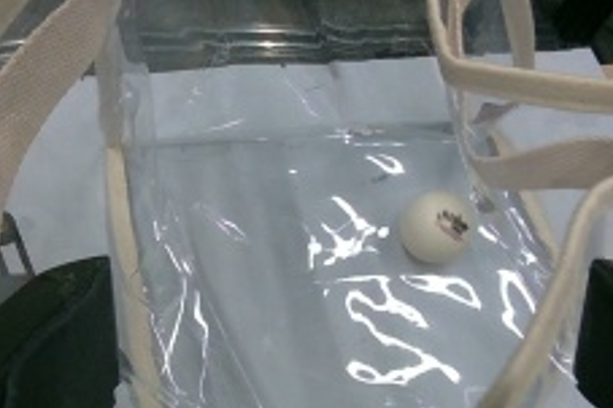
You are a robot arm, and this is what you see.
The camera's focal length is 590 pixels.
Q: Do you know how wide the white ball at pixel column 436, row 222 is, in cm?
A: 4.4
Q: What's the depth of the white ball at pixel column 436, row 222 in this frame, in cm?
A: 35.1
